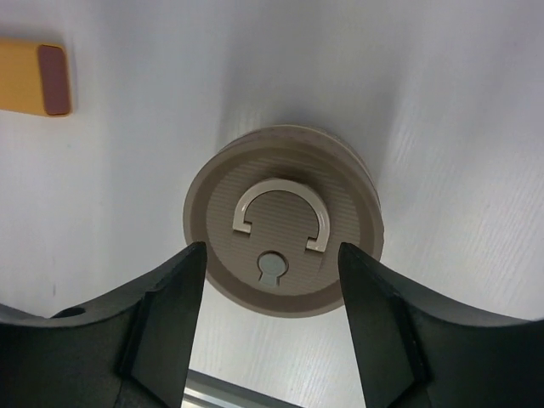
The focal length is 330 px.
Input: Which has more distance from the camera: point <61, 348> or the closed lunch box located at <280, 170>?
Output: closed lunch box located at <280, 170>
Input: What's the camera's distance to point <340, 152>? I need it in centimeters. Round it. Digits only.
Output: 17
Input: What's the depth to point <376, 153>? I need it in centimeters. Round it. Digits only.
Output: 23
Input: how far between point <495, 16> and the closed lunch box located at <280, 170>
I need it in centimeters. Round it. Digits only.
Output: 15
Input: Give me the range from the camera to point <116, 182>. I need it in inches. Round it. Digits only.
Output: 11
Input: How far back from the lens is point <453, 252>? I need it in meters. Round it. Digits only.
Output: 0.24
